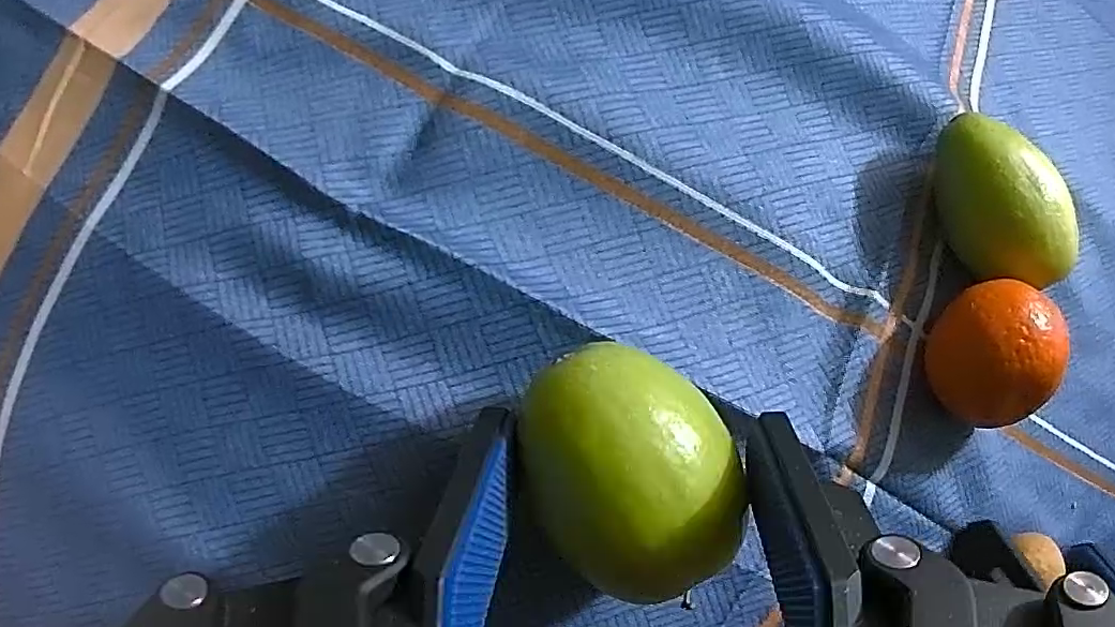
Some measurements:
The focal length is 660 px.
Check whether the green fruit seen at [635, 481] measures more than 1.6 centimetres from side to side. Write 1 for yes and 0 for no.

1

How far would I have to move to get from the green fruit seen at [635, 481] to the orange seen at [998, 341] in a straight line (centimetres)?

~9.6 centimetres

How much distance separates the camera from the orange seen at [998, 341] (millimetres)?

~136 millimetres

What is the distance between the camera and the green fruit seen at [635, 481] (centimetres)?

~9.7 centimetres

